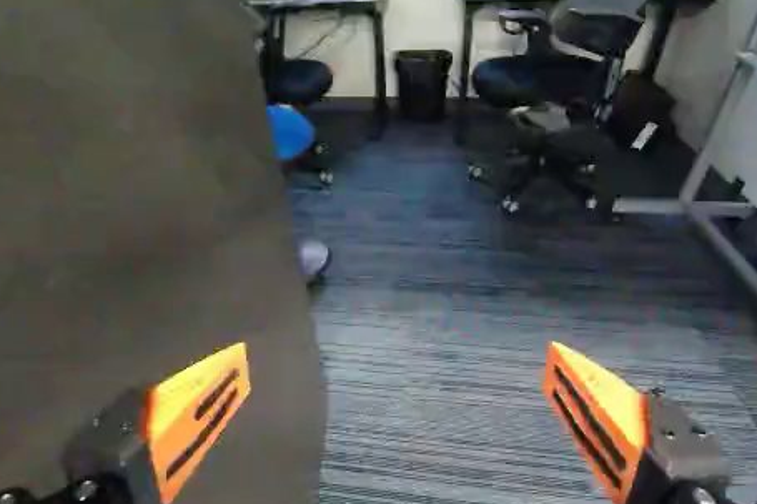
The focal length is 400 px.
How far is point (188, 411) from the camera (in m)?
0.139
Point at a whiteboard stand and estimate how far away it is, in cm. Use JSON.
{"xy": [749, 273], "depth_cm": 126.9}
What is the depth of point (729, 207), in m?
1.585
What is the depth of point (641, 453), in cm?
11.5
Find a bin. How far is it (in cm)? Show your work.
Pixel: (423, 84)
Opposite edges: (398, 86), (446, 86)
Size in the image = 446 - 398 = 48 px
Actual size ~ 31.6 cm
Distance from the camera = focal length * actual size / size in the image = 400 * 31.6 / 48 = 263.3 cm
